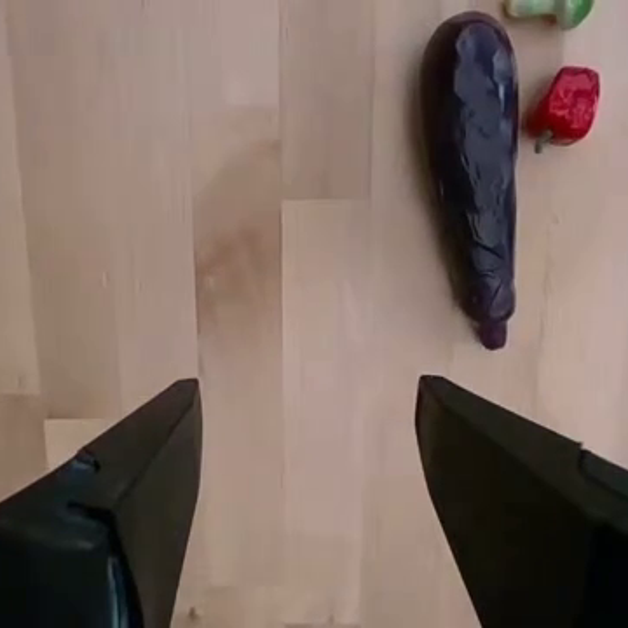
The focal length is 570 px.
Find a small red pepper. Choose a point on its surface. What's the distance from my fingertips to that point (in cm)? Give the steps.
Where the fingertips would meet: at (301, 410), depth ≈ 10.9 cm
Small red pepper: at (560, 121), depth ≈ 26.4 cm
Ahead = object depth - fingertip depth = 26.4 - 10.9 = 15.5 cm
Right of the fingertips ≈ 13.8 cm
Down from the fingertips ≈ -11.0 cm
Total distance = √(ahead² + right² + down²) = √(15.5² + 13.8² + (-11.0)²) = 23.5 cm
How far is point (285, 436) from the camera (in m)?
0.326
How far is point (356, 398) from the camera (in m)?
0.320
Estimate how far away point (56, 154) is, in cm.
30.1
